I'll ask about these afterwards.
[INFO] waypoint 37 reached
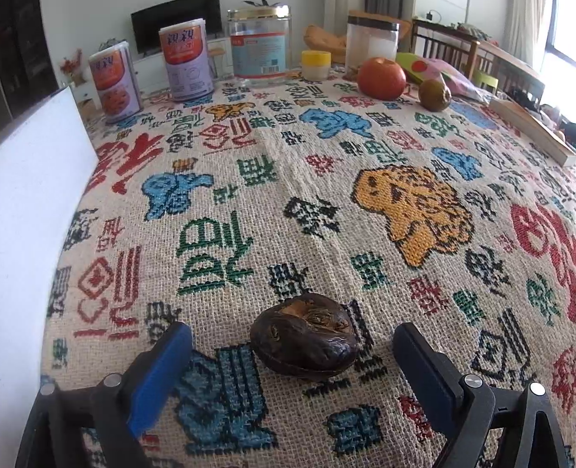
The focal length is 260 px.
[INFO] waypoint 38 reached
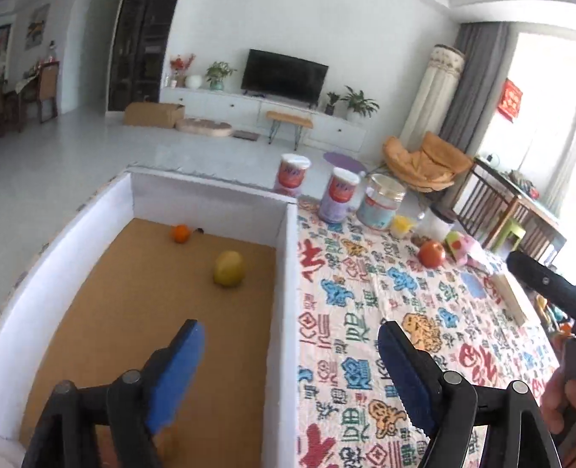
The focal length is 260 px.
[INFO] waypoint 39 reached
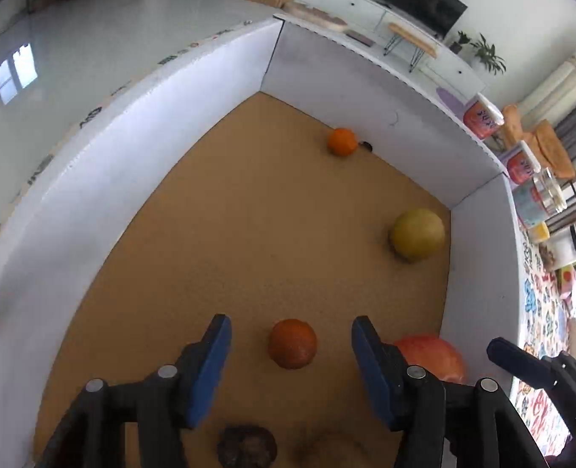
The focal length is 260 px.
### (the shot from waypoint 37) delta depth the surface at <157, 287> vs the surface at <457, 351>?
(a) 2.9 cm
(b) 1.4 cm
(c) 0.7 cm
(a) 2.9 cm

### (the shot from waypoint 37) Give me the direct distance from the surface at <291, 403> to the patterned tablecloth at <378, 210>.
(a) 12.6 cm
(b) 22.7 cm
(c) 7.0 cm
(a) 12.6 cm

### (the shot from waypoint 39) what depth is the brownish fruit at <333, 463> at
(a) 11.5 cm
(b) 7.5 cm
(a) 11.5 cm

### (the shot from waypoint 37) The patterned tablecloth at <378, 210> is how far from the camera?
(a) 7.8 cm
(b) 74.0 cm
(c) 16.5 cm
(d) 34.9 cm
(c) 16.5 cm

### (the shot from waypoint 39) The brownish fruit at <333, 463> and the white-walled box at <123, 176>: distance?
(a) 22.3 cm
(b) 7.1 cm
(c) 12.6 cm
(a) 22.3 cm

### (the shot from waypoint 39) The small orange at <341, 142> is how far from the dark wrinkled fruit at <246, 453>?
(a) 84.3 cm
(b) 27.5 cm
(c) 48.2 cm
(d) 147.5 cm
(b) 27.5 cm

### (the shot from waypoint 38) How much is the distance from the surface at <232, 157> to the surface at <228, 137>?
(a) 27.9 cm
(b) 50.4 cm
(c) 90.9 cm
(b) 50.4 cm

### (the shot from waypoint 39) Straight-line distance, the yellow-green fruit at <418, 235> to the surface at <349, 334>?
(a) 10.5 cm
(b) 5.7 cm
(a) 10.5 cm

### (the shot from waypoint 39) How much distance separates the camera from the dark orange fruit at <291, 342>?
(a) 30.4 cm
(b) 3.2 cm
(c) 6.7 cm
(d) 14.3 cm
(d) 14.3 cm

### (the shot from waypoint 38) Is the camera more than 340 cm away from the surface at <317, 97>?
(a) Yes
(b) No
(b) No

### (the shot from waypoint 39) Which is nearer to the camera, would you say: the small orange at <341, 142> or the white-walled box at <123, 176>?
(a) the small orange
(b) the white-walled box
(b) the white-walled box

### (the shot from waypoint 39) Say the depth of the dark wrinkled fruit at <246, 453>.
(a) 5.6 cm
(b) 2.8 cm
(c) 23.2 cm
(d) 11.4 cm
(d) 11.4 cm

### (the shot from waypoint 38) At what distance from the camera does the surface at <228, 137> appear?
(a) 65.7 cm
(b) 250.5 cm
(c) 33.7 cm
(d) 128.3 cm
(b) 250.5 cm

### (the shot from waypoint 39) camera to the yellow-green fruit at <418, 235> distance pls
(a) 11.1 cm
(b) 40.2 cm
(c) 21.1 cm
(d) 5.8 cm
(c) 21.1 cm

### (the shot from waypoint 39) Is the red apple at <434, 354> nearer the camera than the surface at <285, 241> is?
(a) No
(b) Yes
(b) Yes

